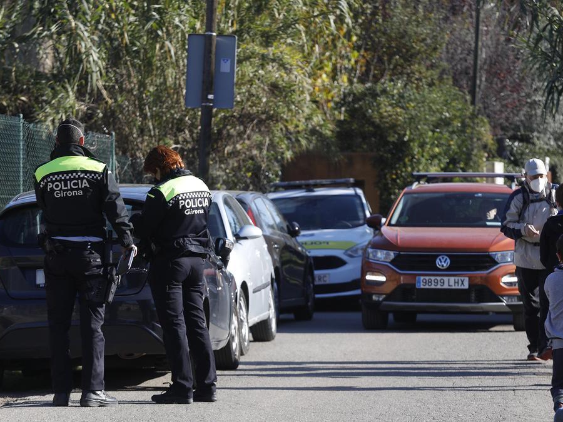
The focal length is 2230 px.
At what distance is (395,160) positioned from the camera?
195ft

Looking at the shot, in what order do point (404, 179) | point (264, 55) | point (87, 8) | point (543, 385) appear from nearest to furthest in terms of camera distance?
point (543, 385) < point (87, 8) < point (264, 55) < point (404, 179)

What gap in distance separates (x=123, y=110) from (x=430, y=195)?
8.91m

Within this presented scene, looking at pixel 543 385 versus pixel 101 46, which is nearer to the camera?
pixel 543 385

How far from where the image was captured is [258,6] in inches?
1388

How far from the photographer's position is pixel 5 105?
30771 millimetres

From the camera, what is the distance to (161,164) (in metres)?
14.8

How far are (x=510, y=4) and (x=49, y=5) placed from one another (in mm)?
14990

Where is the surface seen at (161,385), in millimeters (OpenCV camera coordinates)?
(-911, 1327, 16967)

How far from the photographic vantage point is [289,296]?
85.6 ft

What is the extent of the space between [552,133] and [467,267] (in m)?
54.2

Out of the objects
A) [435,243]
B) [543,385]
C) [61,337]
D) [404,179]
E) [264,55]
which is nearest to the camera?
[61,337]

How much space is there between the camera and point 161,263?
47.9ft

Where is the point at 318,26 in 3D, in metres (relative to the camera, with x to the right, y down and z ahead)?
(0.62, -3.08, 37.21)

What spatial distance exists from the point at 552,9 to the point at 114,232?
11271 millimetres

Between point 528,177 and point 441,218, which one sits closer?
point 528,177

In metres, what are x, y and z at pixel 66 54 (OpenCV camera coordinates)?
(-2.84, -2.07, 29.49)

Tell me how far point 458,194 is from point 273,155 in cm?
1527

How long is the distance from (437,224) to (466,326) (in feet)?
4.09

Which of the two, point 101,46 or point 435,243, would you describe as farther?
point 101,46

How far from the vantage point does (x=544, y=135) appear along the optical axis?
77698 mm

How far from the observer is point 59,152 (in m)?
14.4

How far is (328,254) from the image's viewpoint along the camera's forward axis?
31.0 meters
